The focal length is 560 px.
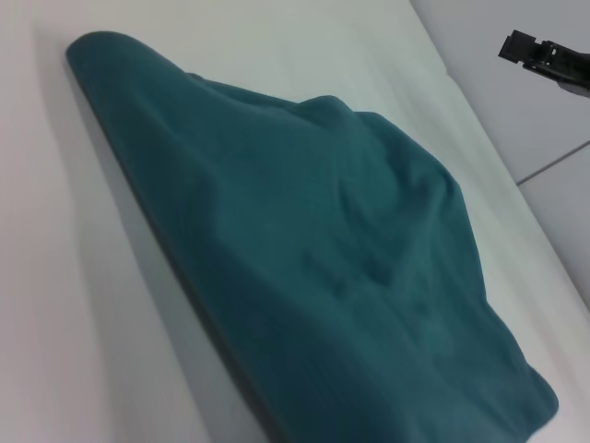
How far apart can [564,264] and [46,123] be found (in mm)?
735

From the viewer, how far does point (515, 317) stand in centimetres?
52.5

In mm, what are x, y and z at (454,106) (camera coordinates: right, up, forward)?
(227, 163, 774)

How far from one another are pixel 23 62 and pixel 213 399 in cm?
15.4

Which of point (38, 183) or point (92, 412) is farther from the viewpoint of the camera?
point (38, 183)

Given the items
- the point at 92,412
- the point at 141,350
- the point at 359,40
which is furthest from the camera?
the point at 359,40

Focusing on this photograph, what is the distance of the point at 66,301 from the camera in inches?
7.47

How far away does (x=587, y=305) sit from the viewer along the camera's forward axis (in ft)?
2.494

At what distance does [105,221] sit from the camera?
218 millimetres

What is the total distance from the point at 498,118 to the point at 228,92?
605mm

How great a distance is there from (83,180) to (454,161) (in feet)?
1.619

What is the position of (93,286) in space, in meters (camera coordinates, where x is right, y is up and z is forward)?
(-0.069, -0.021, 0.199)

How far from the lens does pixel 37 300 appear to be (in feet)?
0.598

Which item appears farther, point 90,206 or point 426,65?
point 426,65

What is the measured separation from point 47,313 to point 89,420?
3.7 cm

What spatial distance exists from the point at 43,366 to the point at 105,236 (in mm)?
58

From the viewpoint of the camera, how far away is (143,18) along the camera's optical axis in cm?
31.0

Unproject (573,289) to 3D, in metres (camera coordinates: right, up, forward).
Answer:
(0.377, -0.085, 0.751)

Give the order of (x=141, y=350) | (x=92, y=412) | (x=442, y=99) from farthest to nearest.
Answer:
(x=442, y=99) → (x=141, y=350) → (x=92, y=412)

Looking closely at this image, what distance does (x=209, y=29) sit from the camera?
1.186ft

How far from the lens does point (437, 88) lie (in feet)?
2.456

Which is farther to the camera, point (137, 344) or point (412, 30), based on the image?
point (412, 30)

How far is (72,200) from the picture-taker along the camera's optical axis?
8.32 inches
